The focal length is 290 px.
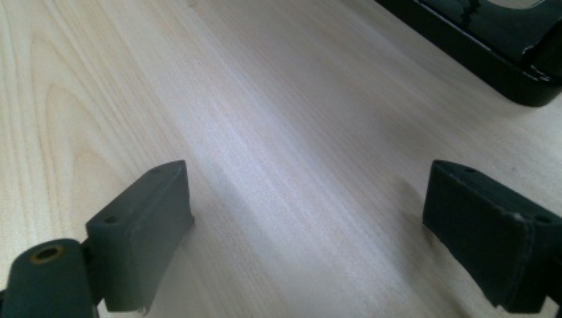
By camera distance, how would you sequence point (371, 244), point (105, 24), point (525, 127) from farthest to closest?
point (105, 24), point (525, 127), point (371, 244)

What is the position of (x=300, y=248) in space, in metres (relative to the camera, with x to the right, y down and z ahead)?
(0.007, 0.030, 0.096)

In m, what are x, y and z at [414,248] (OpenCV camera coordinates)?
(0.044, 0.030, 0.095)

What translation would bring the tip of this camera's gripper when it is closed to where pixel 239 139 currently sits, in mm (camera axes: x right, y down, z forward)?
(-26, -14, 4)

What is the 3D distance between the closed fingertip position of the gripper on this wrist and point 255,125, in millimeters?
29

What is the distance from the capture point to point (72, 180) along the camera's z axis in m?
0.110

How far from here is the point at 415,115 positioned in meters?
0.120

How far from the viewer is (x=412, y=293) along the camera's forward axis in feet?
0.291

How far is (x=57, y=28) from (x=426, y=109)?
190mm

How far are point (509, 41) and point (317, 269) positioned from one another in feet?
0.410

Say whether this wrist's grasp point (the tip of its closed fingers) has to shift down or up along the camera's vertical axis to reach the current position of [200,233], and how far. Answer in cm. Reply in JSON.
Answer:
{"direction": "down", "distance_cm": 1.9}

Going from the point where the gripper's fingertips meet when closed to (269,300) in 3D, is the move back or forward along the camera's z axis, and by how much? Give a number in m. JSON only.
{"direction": "back", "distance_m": 0.024}

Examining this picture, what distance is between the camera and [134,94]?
0.129 meters

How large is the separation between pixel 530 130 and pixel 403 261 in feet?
0.261

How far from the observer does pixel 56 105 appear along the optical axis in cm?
12.8

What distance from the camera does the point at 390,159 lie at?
0.364 feet

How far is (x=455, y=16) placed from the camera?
0.433ft

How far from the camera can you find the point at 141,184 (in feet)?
0.231

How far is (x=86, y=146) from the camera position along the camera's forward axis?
0.117 m

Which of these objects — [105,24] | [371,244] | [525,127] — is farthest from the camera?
[105,24]

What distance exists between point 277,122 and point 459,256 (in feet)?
0.255

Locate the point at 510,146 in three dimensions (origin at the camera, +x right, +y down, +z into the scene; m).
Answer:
(0.091, -0.005, 0.113)

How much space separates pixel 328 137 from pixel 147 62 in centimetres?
9.4

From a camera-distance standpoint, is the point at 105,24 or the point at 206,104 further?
the point at 105,24

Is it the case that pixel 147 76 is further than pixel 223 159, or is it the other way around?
pixel 147 76
